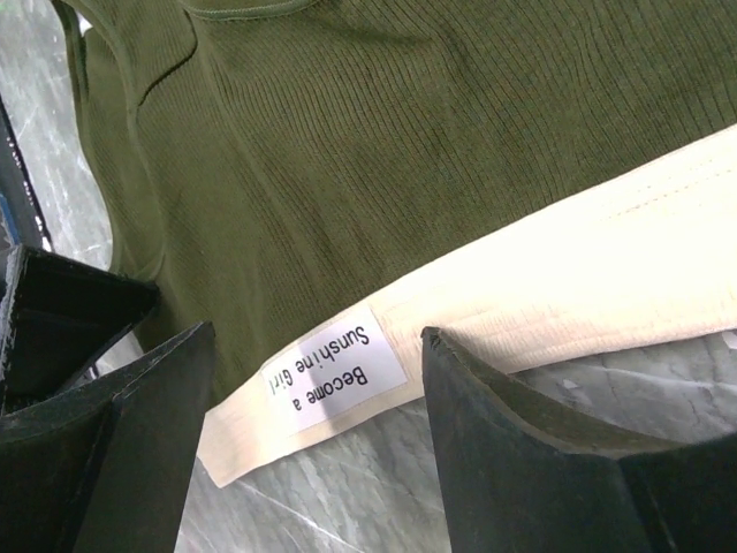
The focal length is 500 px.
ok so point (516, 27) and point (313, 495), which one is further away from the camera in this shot Point (313, 495)
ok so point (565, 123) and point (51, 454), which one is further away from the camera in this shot Point (565, 123)
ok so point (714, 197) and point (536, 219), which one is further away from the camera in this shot Point (536, 219)
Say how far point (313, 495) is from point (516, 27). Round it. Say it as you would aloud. Nineteen centimetres
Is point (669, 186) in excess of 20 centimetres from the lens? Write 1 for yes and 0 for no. 0
